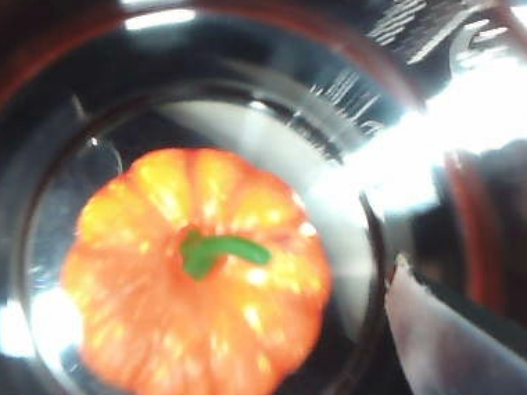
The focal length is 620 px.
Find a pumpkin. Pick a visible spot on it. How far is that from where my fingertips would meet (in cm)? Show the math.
Where the fingertips would meet: at (171, 279), depth ≈ 13.4 cm
Pumpkin: at (196, 275), depth ≈ 16.6 cm
Forward = object depth − fingertip depth = 16.6 − 13.4 = 3.2 cm
Right of the fingertips ≈ 0.7 cm
Down from the fingertips ≈ 0.5 cm
Straight-line distance = √(forward² + right² + down²) = √(3.2² + 0.7² + 0.5²) = 3.3 cm
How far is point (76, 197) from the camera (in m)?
0.221
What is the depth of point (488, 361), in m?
0.093
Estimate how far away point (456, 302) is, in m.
0.109
